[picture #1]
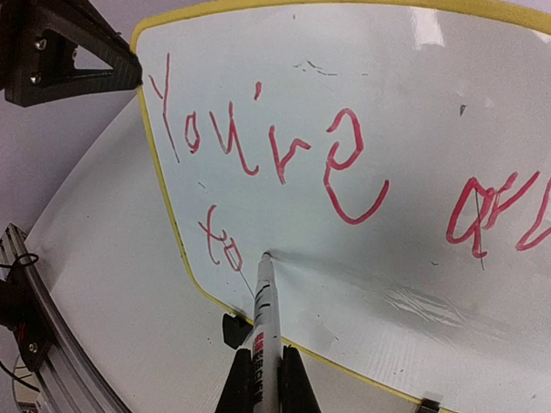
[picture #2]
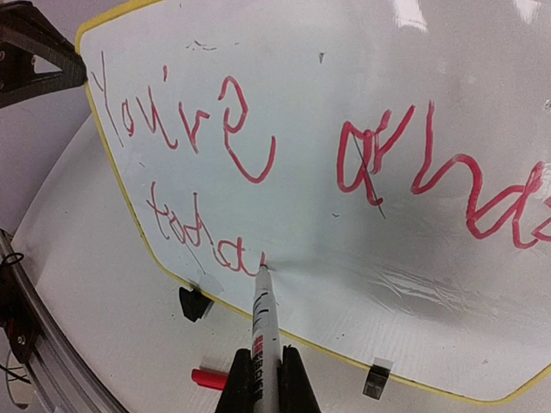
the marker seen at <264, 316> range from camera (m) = 0.108
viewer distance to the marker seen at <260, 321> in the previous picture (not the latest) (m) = 0.104
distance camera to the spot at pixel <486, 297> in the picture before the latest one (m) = 0.094
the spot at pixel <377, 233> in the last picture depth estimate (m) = 0.107
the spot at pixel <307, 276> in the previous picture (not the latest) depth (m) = 0.150
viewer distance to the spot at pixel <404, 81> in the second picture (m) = 0.072
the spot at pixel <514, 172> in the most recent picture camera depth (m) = 0.067
